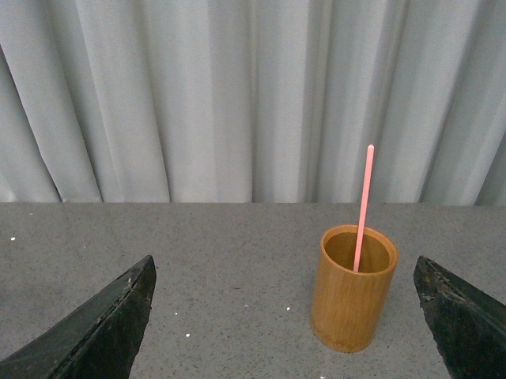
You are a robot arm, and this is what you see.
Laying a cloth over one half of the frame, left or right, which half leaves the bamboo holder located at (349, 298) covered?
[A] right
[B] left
[A]
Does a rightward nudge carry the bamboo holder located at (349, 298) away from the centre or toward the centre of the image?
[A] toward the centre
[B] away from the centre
[B]
